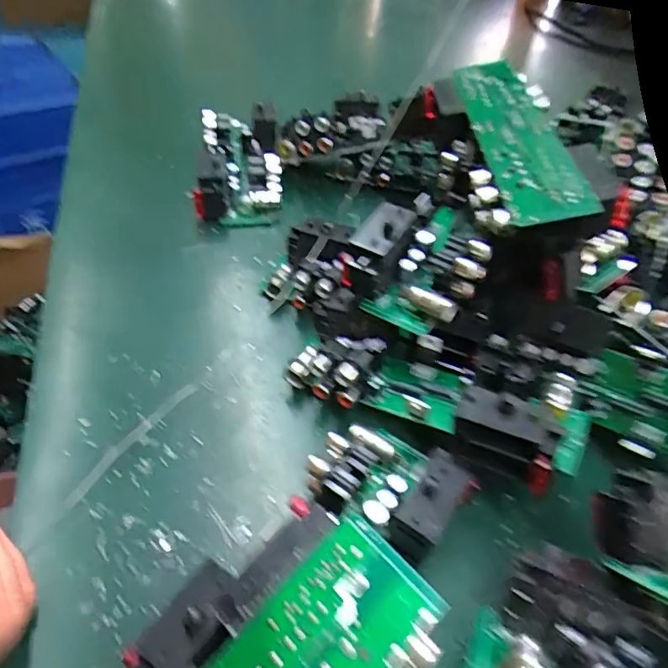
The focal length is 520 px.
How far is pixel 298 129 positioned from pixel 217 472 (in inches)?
9.68

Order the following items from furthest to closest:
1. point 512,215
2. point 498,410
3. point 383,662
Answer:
point 512,215 → point 498,410 → point 383,662

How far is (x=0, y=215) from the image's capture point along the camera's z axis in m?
1.048

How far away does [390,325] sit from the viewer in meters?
0.259

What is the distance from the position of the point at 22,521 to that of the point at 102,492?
0.103ft

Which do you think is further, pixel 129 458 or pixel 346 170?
pixel 346 170

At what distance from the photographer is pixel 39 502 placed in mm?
220

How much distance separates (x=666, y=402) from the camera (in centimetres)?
23.9

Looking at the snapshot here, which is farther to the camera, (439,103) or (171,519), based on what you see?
(439,103)

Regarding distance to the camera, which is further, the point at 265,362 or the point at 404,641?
the point at 265,362

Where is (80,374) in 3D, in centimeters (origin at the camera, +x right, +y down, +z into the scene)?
(-13.2, 2.1, 26.9)

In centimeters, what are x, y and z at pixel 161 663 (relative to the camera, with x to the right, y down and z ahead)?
(-5.4, 10.3, 16.2)

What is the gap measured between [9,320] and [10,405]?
6.21 inches

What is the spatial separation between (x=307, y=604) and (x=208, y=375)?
145mm

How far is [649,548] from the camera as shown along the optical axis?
17.0cm

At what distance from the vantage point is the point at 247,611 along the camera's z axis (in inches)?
5.83

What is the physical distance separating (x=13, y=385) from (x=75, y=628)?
87.5 cm

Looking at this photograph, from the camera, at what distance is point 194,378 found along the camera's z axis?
265mm

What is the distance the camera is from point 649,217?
0.289m

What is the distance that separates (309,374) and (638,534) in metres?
0.151

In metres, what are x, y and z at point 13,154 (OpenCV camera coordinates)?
(-0.609, -0.341, 0.979)

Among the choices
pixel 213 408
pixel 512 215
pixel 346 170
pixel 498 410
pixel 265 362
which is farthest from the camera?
pixel 346 170

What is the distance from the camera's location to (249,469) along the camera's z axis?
0.793 feet
